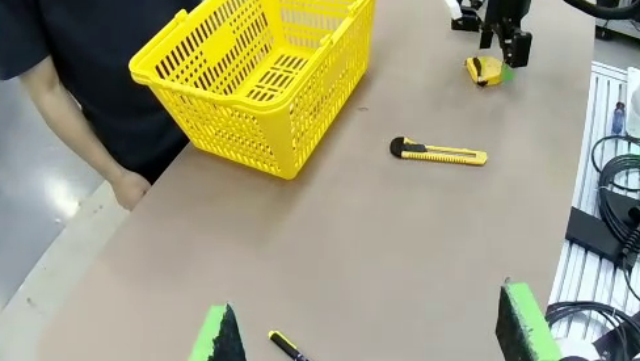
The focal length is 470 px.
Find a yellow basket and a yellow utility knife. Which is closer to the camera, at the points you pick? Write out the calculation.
Yellow basket: at (253, 71), depth ≈ 84.3 cm
Yellow utility knife: at (401, 147), depth ≈ 70.2 cm
Compare the depths: 70.2 < 84.3
Closer: yellow utility knife
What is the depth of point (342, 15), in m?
0.78
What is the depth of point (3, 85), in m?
2.55
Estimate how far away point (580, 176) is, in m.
0.82
